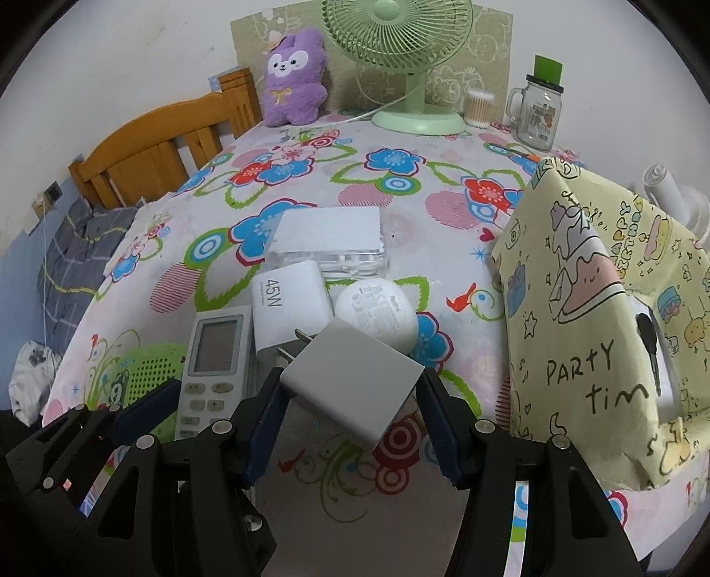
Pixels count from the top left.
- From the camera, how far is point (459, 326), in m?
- 0.166 metres
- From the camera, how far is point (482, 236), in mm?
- 215 millimetres
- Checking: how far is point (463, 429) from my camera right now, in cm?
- 7.3 centimetres
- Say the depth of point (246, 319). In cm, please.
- 15.5 centimetres
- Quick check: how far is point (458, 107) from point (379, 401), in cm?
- 62.4 centimetres
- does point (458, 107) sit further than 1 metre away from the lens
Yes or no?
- no
